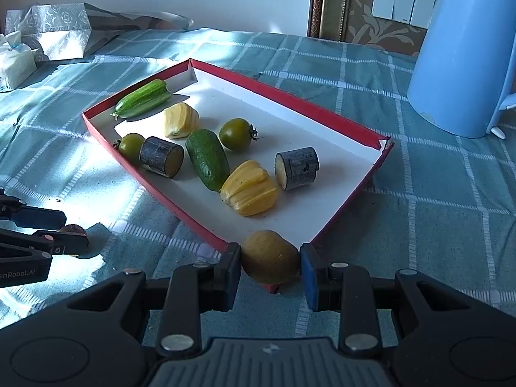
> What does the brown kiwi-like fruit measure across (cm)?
About 2.8 cm across.
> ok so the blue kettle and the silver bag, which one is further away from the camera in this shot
the silver bag
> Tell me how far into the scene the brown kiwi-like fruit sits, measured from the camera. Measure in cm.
Approximately 13.2 cm.
